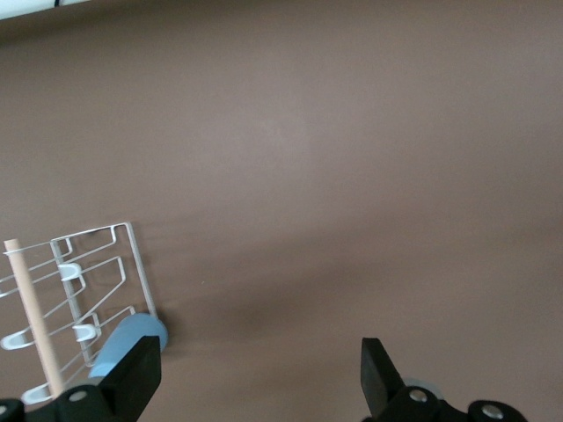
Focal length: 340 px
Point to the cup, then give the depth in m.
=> (123,340), 0.479 meters
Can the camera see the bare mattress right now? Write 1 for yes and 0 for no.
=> 0
